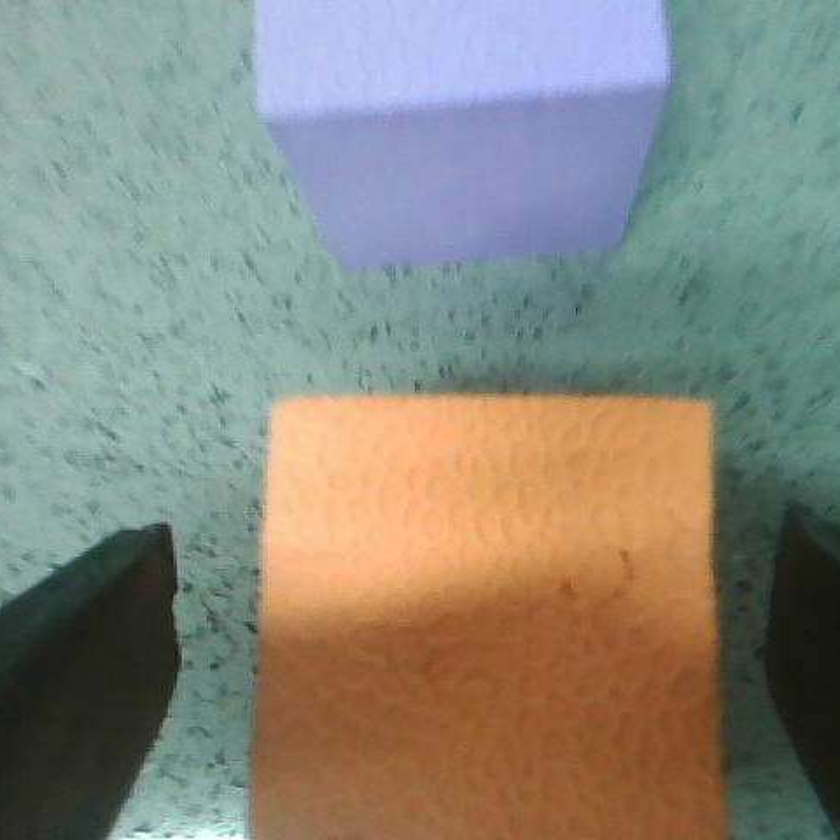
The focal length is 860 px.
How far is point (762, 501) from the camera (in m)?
0.167
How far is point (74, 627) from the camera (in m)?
0.087
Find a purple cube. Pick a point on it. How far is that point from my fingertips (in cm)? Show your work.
Where the fingertips would meet: at (465, 630), depth ≈ 11.6 cm
Purple cube: at (445, 130), depth ≈ 12.9 cm
Ahead = object depth - fingertip depth = 12.9 - 11.6 = 1.3 cm
Right of the fingertips ≈ -0.3 cm
Down from the fingertips ≈ -7.1 cm
Straight-line distance = sqrt(ahead^2 + right^2 + down^2) = sqrt(1.3^2 + (-0.3)^2 + (-7.1)^2) = 7.2 cm
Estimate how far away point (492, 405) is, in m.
0.114
